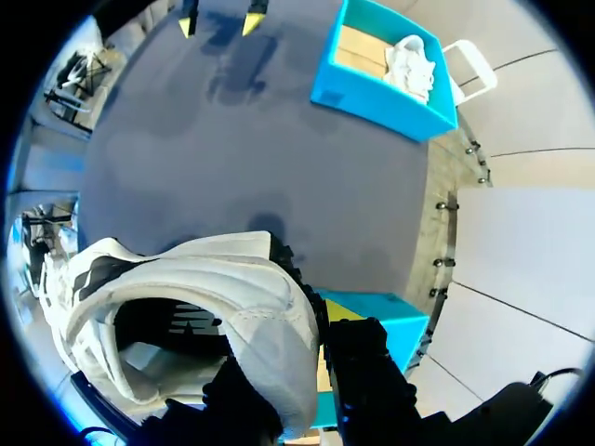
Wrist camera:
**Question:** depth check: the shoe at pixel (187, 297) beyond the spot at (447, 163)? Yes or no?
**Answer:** no

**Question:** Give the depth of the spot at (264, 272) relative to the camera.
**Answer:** Somewhere near 92 mm.

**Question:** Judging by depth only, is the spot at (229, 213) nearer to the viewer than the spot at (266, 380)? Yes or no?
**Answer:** no

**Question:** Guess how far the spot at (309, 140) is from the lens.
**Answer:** Roughly 374 mm.

